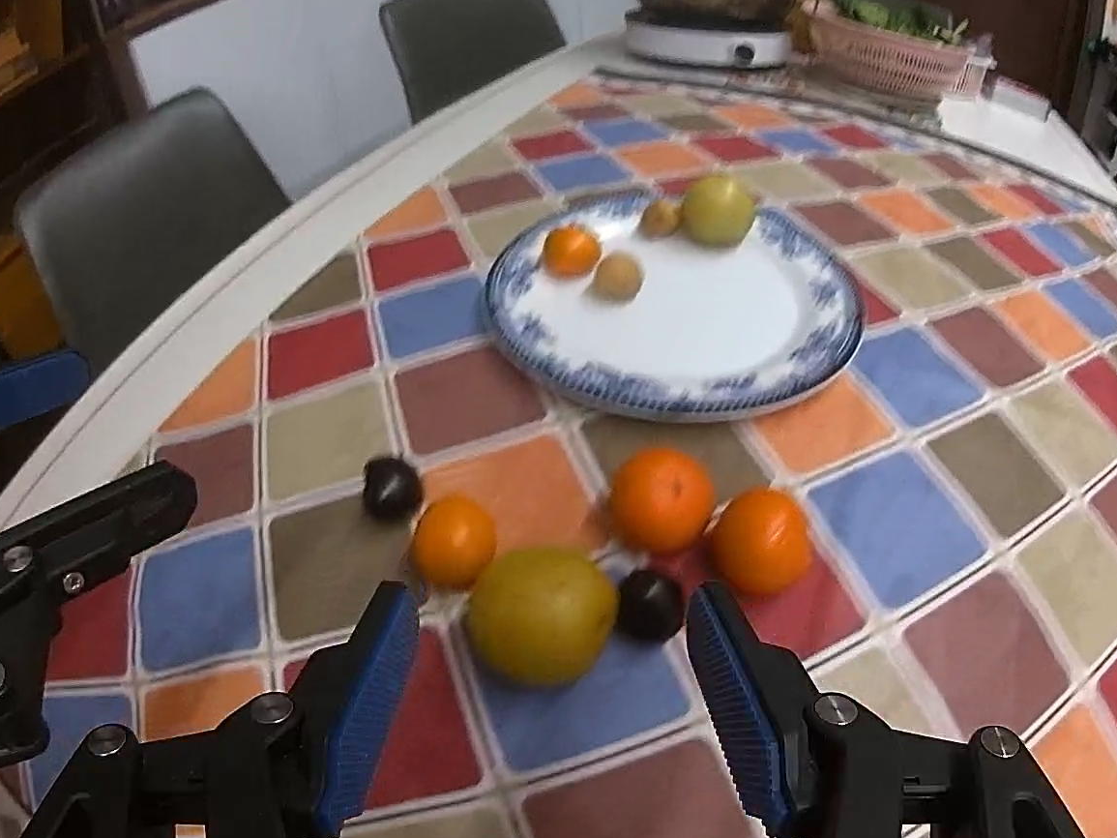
[INFO] required jaw opening for the big yellow-green fruit at pixel x=541, y=607 (centimetres): 4.6
[INFO] the big yellow-green fruit at pixel x=541, y=607 z distance from camera (centimetres): 17.6
